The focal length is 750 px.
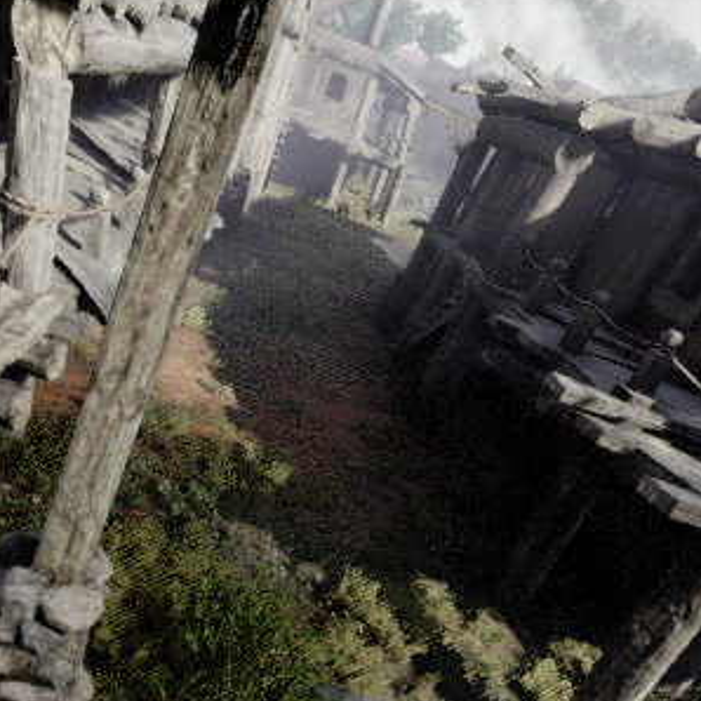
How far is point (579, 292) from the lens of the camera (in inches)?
548

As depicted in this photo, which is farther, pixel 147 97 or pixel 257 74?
pixel 147 97

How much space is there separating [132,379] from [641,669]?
4.47 meters

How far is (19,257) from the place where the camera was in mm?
6280

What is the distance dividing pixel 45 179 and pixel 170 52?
3389mm

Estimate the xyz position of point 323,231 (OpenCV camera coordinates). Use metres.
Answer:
(-0.84, -3.39, 23.47)

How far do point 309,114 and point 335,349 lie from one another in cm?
1898

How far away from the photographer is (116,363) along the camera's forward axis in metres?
3.54

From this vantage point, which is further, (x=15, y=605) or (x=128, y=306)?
(x=15, y=605)

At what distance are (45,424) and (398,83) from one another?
89.0 feet

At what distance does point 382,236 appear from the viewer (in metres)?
27.7

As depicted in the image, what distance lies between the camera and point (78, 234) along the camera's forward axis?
28.5 ft

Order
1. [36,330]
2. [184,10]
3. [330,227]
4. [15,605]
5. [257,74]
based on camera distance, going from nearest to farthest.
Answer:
1. [257,74]
2. [15,605]
3. [36,330]
4. [184,10]
5. [330,227]

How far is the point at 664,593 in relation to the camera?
5556 mm

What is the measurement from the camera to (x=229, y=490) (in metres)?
7.58

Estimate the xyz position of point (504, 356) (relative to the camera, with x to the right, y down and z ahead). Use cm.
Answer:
(185, 12, 927)

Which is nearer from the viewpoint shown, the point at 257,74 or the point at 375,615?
the point at 257,74

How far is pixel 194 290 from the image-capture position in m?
14.2

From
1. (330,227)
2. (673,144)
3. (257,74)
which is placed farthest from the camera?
(330,227)

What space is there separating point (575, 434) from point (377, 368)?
23.2 feet

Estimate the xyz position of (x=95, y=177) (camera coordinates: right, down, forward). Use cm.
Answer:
(-350, -228, 1074)

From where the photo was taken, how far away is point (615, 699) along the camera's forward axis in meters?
5.60

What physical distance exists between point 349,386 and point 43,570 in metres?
9.11
